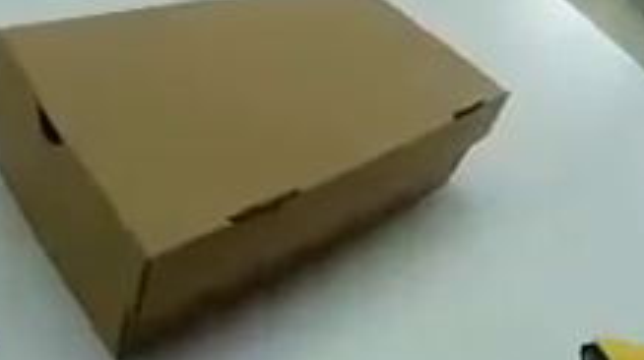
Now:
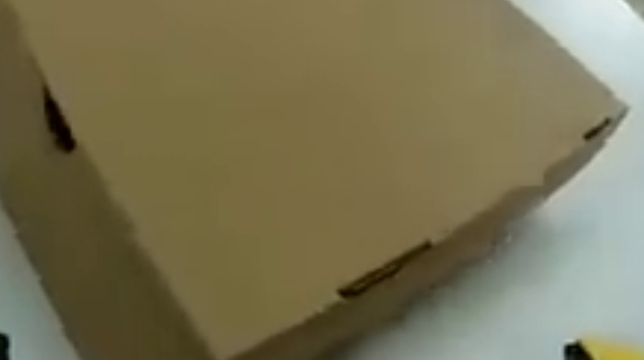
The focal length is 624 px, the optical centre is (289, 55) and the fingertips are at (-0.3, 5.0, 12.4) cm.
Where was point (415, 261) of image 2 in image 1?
[291, 204]
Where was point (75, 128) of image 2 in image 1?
[60, 128]
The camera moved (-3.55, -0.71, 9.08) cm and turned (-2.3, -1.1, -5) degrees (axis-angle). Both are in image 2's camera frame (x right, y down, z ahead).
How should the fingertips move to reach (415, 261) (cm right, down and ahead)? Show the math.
Same point in image 1: (291, 204)
Lens distortion: small
Without the rotation = (291, 204) rotated by (2.3, 1.1, 5) degrees = (291, 178)
Parallax in x = 291 - 415 = -124 px
Pixels from centre = 291 - 289 = 2 px
Depth = (focal length * move right - pixels from centre * move ahead) / parallax = (624 * (-3.55) - 2 * 9.08) / (-124) = (-2215.2 - 18.16) / (-124) = -2233.36 / (-124) = 18.0 cm
Right of the camera ~ 3.8 cm
Down from the camera ~ 6.3 cm
Offset = (right, down, depth) - fingertips = (3.8, 6.3, 18.0) - (-0.3, 5.0, 12.4) = (4.1, 1.3, 5.6) cm
Between the fingers? no
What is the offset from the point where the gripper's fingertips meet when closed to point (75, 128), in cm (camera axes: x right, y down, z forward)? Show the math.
Same point in image 1: (60, 128)
Lens distortion: small
Without the rotation = (60, 128) rotated by (2.3, 1.1, 5) degrees = (70, 83)
Parallax in y = 83 - 128 = -45 px
Pixels from centre = 83 - 55 = 28 px
Depth = (focal length * move down - pixels from centre * move ahead) / parallax = (624 * (-0.71) - 28 * 9.08) / (-45) = (-443.04 - 254.24) / (-45) = -697.28 / (-45) = 15.5 cm
Right of the camera ~ -5.6 cm
Down from the camera ~ 1.9 cm
Offset = (right, down, depth) - fingertips = (-5.6, 1.9, 15.5) - (-0.3, 5.0, 12.4) = (-5.3, -3.1, 3.1) cm
Between the fingers? no
